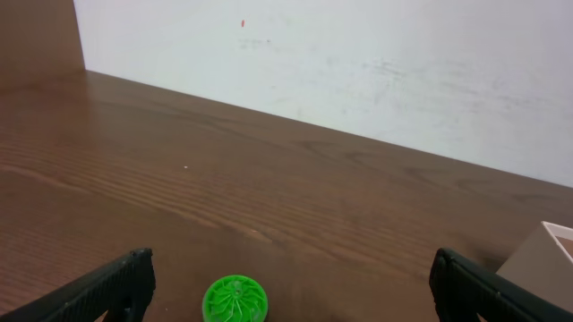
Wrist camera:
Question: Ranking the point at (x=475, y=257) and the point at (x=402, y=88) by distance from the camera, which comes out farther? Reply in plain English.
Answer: Ranking the point at (x=475, y=257) and the point at (x=402, y=88) by depth, the farther comes out as the point at (x=402, y=88).

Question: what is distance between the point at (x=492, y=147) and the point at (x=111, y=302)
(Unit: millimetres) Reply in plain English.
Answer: Taking depth into account, the point at (x=492, y=147) and the point at (x=111, y=302) are 667 millimetres apart.

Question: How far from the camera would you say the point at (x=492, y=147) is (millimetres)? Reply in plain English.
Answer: The estimated depth of the point at (x=492, y=147) from the camera is 566 millimetres.

